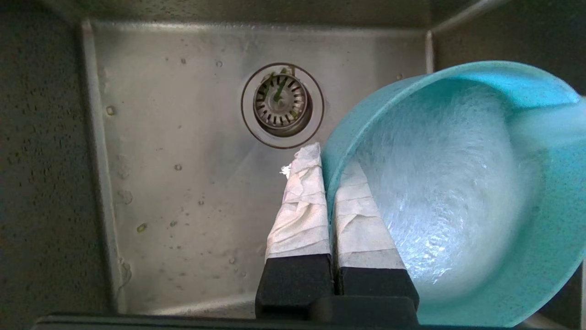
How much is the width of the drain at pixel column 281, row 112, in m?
Approximately 0.113 metres.
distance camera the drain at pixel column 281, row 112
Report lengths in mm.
Close to 405 millimetres.
